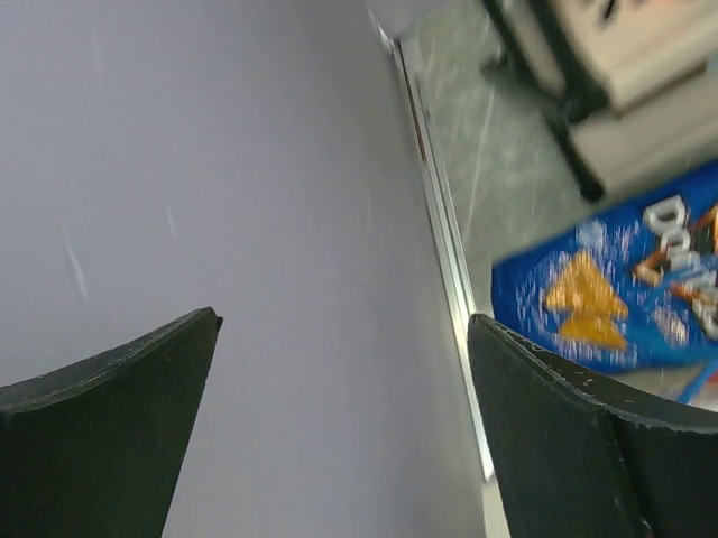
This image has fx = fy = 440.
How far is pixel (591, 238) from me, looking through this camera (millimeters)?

453 mm

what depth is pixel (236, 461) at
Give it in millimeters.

206 mm

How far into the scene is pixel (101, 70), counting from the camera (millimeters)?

190 mm

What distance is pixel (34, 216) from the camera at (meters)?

0.151 m

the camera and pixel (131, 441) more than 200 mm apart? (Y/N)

N

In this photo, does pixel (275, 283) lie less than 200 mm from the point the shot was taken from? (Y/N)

N

